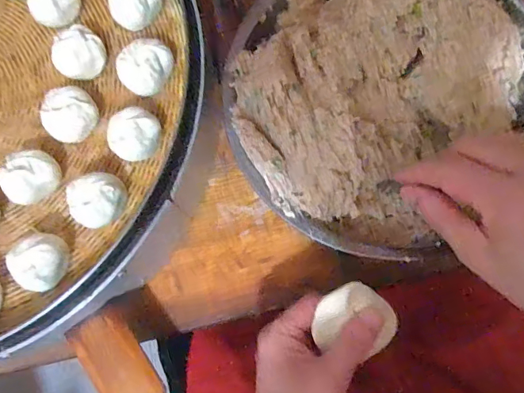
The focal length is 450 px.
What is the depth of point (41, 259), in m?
0.320
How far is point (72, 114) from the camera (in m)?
0.346
